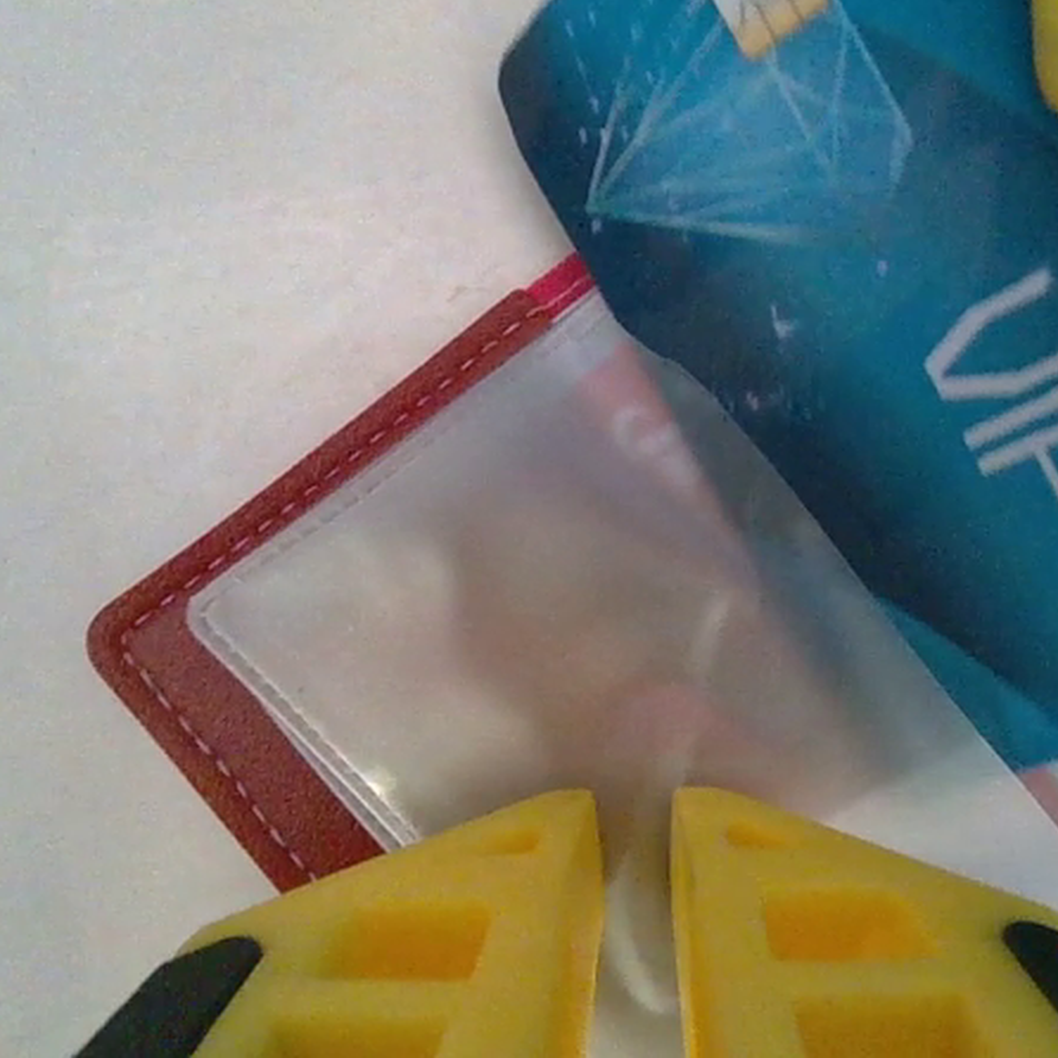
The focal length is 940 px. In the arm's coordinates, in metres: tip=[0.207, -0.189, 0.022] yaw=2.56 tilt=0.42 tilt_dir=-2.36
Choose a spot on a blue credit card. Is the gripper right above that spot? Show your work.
Blue credit card: at (1049, 364)
Where the gripper would land: (628, 825)
Offset right in the image ~ 0.033 m
Offset up in the image ~ 0.044 m
Image right, in the arm's axes = (cos(yaw), sin(yaw)) = (cos(2.56), sin(2.56)) = (-0.836, 0.549)
Image up, in the arm's axes = (-sin(yaw), cos(yaw)) = (-0.549, -0.836)
Move = offset right * image right + offset up * image up = 0.033 * (-0.836, 0.549) + 0.044 * (-0.549, -0.836) = (-0.052, -0.019) m
Target = tip + move = (0.207, -0.189) + (-0.052, -0.019) = (0.155, -0.208) m
Distance to move = sqrt((-0.052)**2 + (-0.019)**2) = 0.055 m
Lined up (within 0.02 m)? 0.055 >= 0.02, so no
